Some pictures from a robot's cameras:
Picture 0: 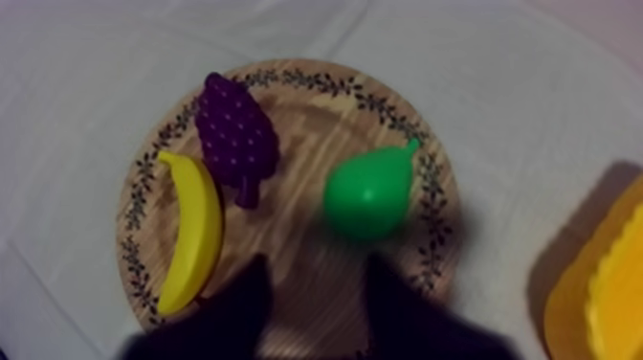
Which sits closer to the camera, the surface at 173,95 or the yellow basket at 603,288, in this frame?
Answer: the yellow basket at 603,288
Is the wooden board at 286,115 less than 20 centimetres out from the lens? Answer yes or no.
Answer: no
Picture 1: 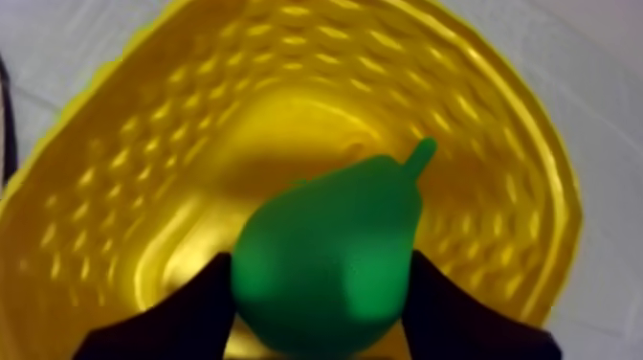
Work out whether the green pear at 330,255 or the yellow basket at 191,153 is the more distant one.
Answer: the yellow basket
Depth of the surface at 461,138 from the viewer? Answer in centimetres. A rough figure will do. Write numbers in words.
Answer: sixteen centimetres
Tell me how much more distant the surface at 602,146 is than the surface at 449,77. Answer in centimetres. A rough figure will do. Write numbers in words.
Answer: eleven centimetres
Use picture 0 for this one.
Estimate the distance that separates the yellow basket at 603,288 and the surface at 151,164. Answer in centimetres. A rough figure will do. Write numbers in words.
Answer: thirty-seven centimetres
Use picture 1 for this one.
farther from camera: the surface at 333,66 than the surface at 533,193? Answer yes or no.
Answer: yes
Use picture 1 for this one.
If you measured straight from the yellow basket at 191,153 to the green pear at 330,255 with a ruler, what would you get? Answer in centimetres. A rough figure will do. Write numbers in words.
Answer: eleven centimetres
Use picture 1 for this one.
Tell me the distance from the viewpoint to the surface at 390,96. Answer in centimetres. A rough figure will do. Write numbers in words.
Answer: eighteen centimetres
